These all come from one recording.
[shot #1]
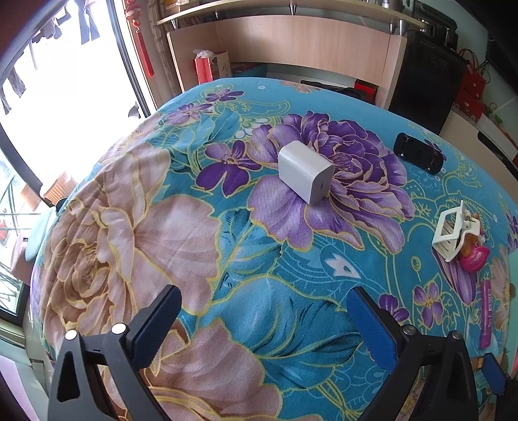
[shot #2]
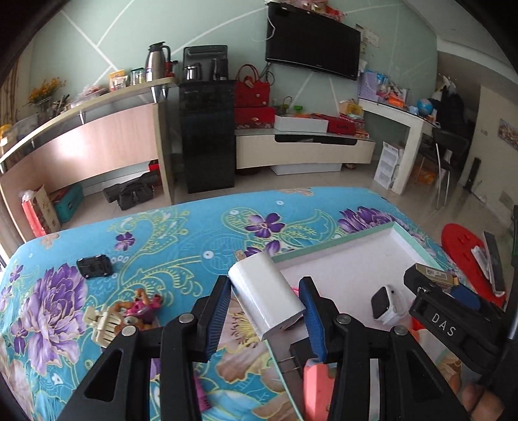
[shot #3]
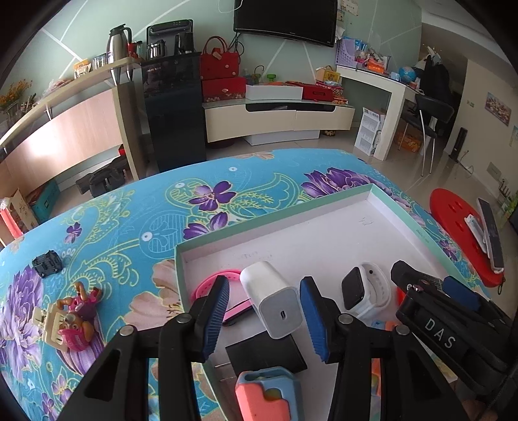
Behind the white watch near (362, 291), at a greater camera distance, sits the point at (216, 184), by 5.7 in.
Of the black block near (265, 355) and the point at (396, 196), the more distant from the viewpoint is the point at (396, 196).
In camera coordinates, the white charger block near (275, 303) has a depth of 4.0 in.
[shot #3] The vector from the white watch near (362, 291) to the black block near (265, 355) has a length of 3.8 in.
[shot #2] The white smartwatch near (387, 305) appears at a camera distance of 7.3 in.
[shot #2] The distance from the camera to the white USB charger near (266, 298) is 3.8 in.
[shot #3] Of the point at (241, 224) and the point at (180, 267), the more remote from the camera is the point at (241, 224).
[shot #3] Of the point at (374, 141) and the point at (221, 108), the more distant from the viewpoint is the point at (374, 141).
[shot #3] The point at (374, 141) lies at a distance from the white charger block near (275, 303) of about 69.2 in.
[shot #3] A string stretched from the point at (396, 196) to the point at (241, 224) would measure 11.6 in.
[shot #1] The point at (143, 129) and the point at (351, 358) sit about 14.8 in from each other.
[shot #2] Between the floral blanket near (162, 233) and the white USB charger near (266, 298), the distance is 10.6 in.
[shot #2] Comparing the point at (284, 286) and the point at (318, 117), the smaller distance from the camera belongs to the point at (284, 286).
